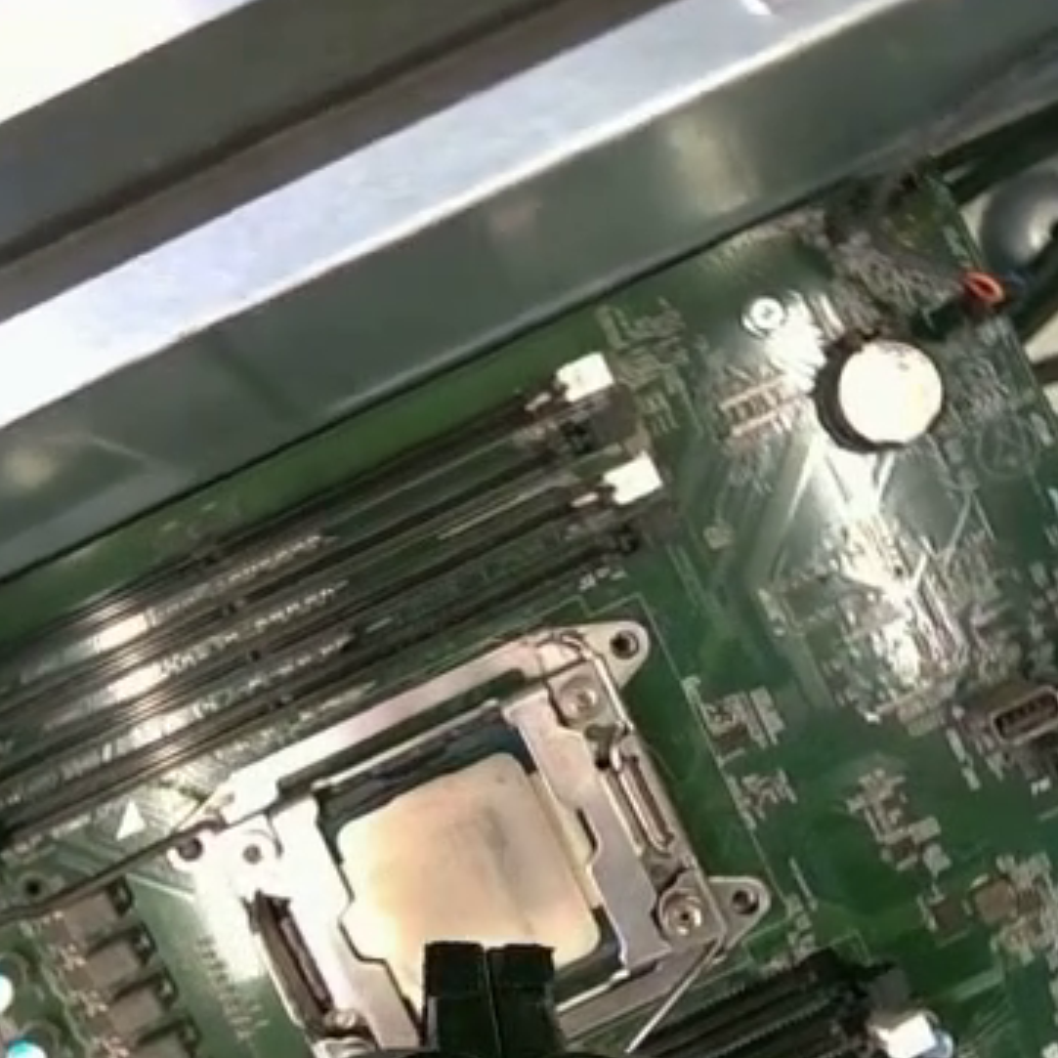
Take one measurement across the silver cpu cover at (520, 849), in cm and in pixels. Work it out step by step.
Physical size ≈ 8.3 cm
Opposite edges: (270, 964), (662, 785)
Apparent size = √((662 − 270)² + (964 − 785)²) = 431 px
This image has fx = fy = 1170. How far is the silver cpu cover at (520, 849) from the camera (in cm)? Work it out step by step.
Distance from the camera = focal length × physical size / apparent size = 1170 × 8.3 / 431 = 22.5 cm
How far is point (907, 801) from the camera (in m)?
0.228
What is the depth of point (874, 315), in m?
0.227
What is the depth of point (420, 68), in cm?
7.9
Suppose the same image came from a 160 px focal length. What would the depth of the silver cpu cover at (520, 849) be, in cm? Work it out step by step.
Distance from the camera = focal length × physical size / apparent size = 160 × 8.3 / 431 = 3.1 cm
